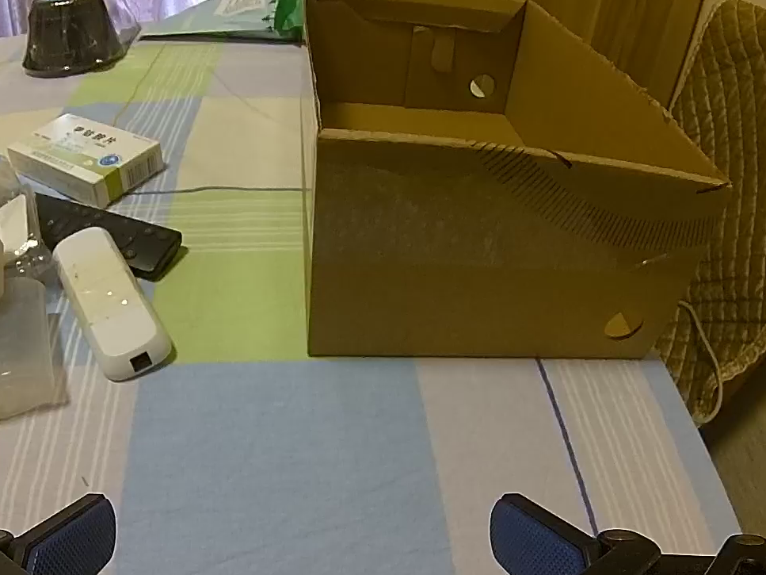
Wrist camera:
Left or right: which direction should I push the white dongle to widen its gap from the photo's centre line?
left
In a right-to-left scan of the image, is the white dongle met after or before the midpoint?
after
Treating the picture as a map oriented with south at the top, which is further south: the white dongle or the black remote?
the black remote
